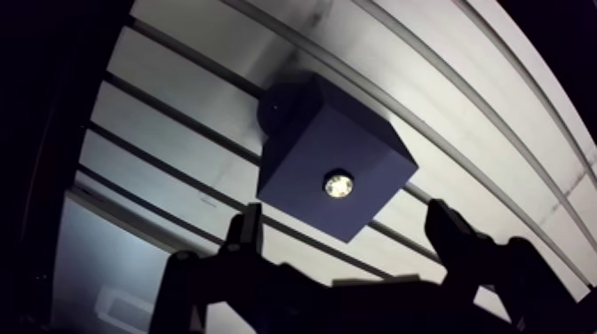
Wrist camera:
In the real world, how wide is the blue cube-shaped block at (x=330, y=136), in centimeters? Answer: 11.0
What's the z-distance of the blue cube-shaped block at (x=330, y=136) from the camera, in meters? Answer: 0.193
